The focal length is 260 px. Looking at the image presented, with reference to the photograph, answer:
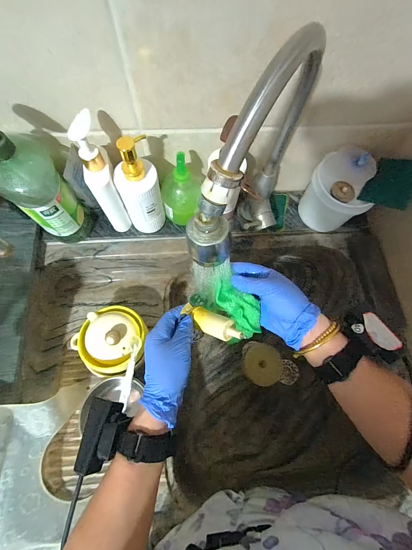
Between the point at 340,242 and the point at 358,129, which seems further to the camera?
the point at 340,242

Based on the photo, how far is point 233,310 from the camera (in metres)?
0.349

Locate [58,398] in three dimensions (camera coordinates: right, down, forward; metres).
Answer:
(-0.261, 0.219, 0.455)

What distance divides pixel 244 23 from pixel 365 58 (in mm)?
176

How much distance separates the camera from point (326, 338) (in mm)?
300

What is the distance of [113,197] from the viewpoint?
461 mm

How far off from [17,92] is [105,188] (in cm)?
16.5

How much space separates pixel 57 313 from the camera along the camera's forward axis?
0.581 metres

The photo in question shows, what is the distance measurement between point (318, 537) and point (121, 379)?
0.376m

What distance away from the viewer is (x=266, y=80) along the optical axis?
188mm

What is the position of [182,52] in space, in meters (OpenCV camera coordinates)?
(-0.031, -0.286, 0.330)

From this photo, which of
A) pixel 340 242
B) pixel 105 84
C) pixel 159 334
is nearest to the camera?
pixel 159 334

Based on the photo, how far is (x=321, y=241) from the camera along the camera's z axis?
0.601 metres

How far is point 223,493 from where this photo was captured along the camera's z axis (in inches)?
14.42

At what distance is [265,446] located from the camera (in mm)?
607

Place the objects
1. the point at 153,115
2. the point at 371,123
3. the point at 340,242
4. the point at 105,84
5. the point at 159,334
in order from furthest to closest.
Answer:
the point at 340,242 → the point at 371,123 → the point at 153,115 → the point at 105,84 → the point at 159,334

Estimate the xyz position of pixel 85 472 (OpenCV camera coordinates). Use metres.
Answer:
(-0.121, 0.199, 0.260)

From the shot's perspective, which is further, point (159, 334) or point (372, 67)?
point (372, 67)

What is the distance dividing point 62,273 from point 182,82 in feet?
1.503

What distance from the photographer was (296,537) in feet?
0.694

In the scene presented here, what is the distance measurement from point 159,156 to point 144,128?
3.00 inches

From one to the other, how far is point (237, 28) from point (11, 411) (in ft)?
2.130

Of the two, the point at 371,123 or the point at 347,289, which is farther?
the point at 347,289
